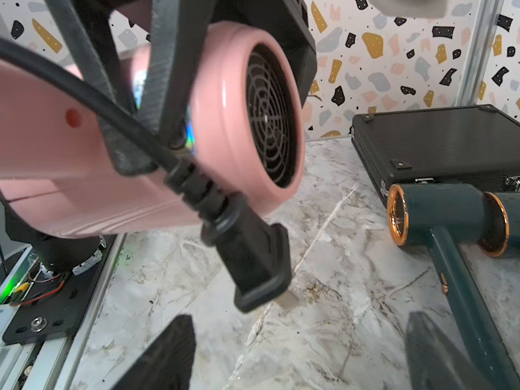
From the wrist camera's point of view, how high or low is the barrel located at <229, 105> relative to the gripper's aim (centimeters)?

Target offset 5.8 cm up.

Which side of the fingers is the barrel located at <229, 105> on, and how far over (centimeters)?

Just about 2.2 cm left.

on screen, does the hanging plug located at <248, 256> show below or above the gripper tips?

The hanging plug located at <248, 256> appears above the gripper tips in the image.

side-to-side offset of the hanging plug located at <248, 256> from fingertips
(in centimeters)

Roughly 1.6 cm left.

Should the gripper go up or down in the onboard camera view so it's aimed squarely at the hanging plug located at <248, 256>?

Up in the wrist-cam view.

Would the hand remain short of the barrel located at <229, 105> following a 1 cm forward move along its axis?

Yes

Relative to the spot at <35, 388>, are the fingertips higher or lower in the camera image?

The fingertips are higher in the camera image.

